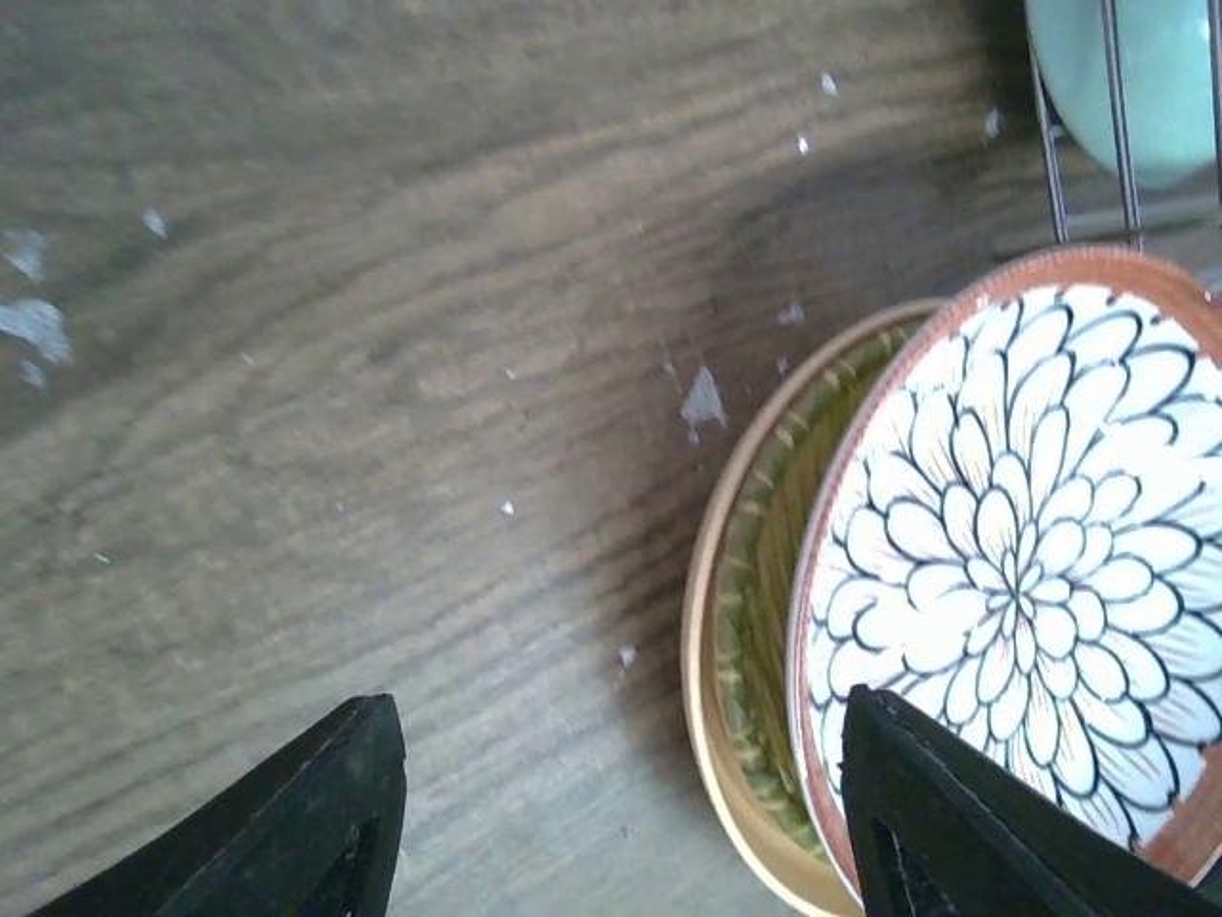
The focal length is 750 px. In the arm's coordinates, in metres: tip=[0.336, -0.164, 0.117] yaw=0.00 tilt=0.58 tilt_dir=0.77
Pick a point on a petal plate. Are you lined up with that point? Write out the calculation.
Petal plate: at (1032, 593)
Spot straight below the gripper: (443, 586)
Offset right in the image ≈ 0.182 m
Offset up in the image ≈ -0.015 m
Image right, in the arm's axes = (cos(yaw), sin(yaw)) = (cos(0.00), sin(0.00)) = (1.000, 0.000)
Image up, in the arm's axes = (-sin(yaw), cos(yaw)) = (0.000, 1.000)
Move = offset right × image right + offset up × image up = 0.182 × (1.000, 0.000) + (-0.015) × (0.000, 1.000) = (0.182, -0.015) m
Goal = tip + move = (0.336, -0.164) + (0.182, -0.015) = (0.518, -0.179) m
Length of the move = √(0.182² + (-0.015)²) = 0.183 m
Lined up (within 0.02 m)? 0.183 ≥ 0.02, so no
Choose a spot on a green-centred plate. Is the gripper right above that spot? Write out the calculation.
Green-centred plate: at (753, 633)
Spot straight below the gripper: (443, 586)
Offset right in the image ≈ 0.074 m
Offset up in the image ≈ -0.015 m
Image right, in the arm's axes = (cos(yaw), sin(yaw)) = (cos(0.00), sin(0.00)) = (1.000, 0.000)
Image up, in the arm's axes = (-sin(yaw), cos(yaw)) = (0.000, 1.000)
Move = offset right × image right + offset up × image up = 0.074 × (1.000, 0.000) + (-0.015) × (0.000, 1.000) = (0.074, -0.015) m
Goal = tip + move = (0.336, -0.164) + (0.074, -0.015) = (0.410, -0.179) m
Length of the move = √(0.074² + (-0.015)²) = 0.076 m
Lined up (within 0.02 m)? 0.076 ≥ 0.02, so no
